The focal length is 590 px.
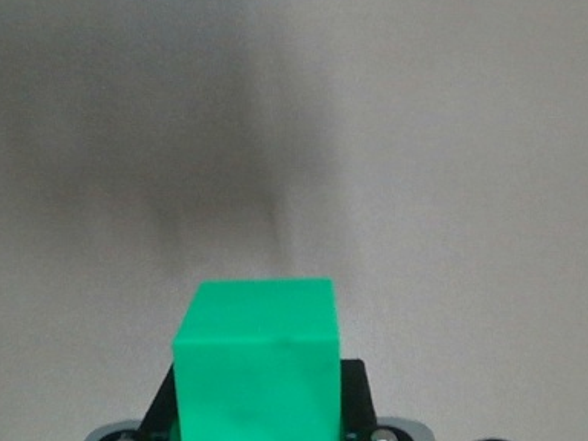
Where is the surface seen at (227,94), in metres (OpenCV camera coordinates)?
(-0.026, -0.050, 0.233)

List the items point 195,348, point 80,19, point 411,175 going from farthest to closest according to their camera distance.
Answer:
point 411,175, point 80,19, point 195,348

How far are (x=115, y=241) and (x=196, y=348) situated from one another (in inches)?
4.78

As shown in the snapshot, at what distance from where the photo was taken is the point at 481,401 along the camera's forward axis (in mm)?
259

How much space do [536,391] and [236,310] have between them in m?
0.179

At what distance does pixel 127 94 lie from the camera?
0.228 metres

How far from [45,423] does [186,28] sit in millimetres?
163

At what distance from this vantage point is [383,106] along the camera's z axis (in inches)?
9.51

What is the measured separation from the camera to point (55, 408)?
0.775 feet

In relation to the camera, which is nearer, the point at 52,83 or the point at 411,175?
the point at 52,83

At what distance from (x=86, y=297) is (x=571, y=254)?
0.204 m

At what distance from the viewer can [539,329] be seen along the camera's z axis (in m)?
0.259

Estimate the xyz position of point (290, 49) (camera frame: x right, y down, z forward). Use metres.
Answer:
(-0.002, -0.069, 0.234)

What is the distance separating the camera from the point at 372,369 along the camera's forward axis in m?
0.251

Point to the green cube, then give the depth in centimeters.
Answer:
(261, 377), 12.4 centimeters

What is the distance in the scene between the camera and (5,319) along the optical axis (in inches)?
9.07

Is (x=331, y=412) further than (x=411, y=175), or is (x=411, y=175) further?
(x=411, y=175)

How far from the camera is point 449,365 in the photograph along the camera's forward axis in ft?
0.839
